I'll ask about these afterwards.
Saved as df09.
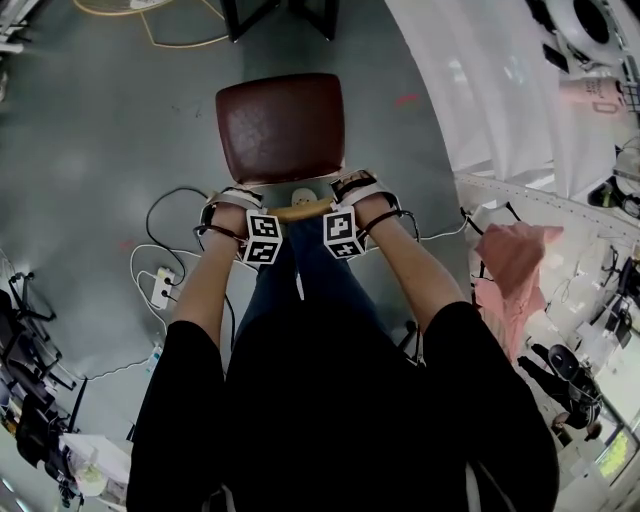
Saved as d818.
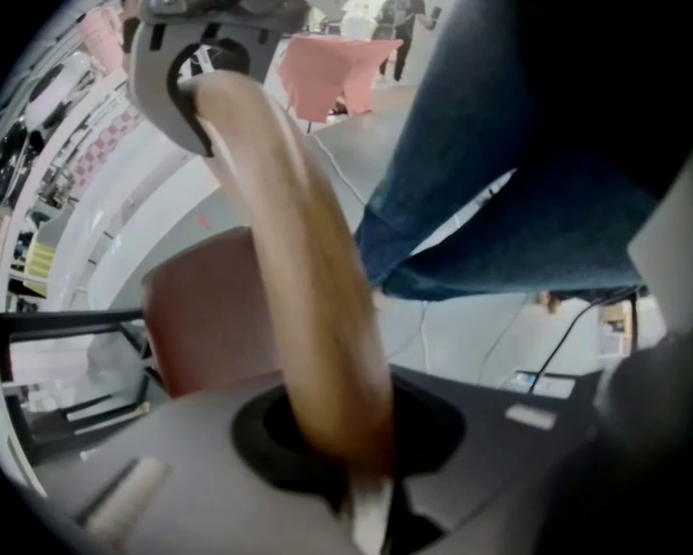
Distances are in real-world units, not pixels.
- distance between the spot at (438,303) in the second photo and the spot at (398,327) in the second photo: 23.3 centimetres
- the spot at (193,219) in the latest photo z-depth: 68.9 centimetres
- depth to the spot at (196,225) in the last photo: 68.6 centimetres
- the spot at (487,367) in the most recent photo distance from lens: 71.2 centimetres
